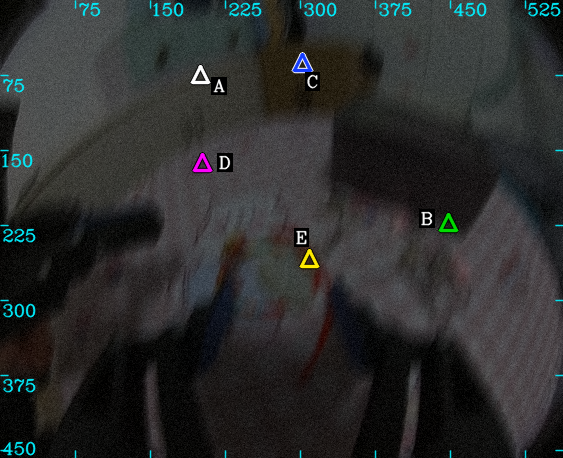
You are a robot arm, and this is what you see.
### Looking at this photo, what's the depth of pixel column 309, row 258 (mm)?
Somewhere near 148 millimeters.

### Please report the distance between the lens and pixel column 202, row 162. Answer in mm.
It's roughly 252 millimeters from the lens.

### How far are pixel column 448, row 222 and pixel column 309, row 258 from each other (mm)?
Roughly 126 millimeters in a straight line.

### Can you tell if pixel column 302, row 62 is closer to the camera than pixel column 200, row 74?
No.

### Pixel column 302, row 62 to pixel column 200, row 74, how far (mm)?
It comes to 448 millimeters.

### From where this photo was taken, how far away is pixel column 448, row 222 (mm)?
Depth: 145 millimeters.

